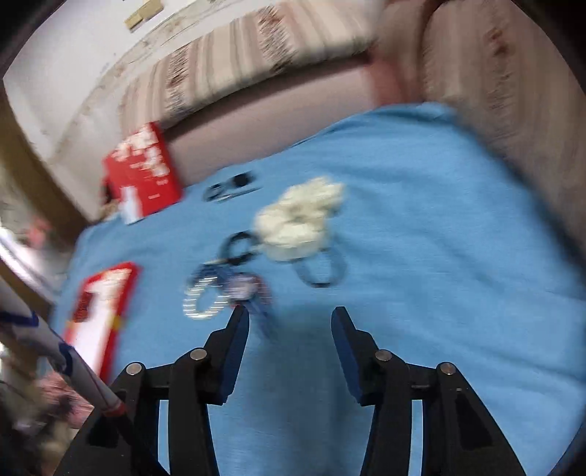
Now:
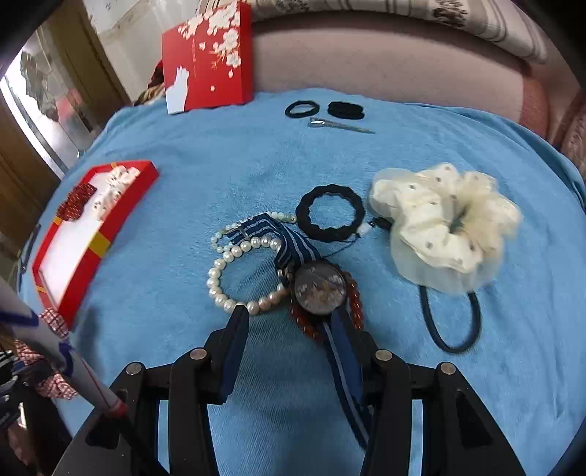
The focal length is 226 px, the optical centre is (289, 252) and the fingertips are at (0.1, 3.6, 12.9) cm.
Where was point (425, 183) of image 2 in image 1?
[275, 206]
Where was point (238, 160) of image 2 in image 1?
[184, 241]
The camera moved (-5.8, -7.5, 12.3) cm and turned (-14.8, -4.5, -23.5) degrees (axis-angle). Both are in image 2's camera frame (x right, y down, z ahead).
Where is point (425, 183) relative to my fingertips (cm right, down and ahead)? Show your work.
In image 1: (275, 206)
Lens distortion: too large to triangulate
Depth by eye ≈ 13.5 cm
Right of the camera ≈ 9.8 cm
Down from the camera ≈ -5.0 cm
Offset = (right, down, depth) - fingertips = (9.8, -5.0, 13.5) - (0.1, 3.6, 12.9) = (9.7, -8.6, 0.6) cm
Between the fingers? no
